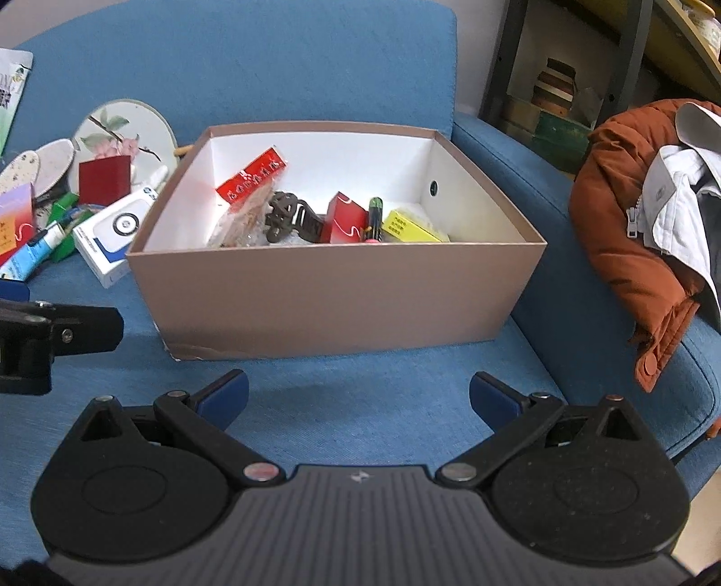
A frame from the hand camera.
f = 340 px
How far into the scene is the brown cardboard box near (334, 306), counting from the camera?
22.9 centimetres.
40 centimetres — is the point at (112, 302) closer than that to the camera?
Yes.
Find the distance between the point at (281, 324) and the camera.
23.4 centimetres.
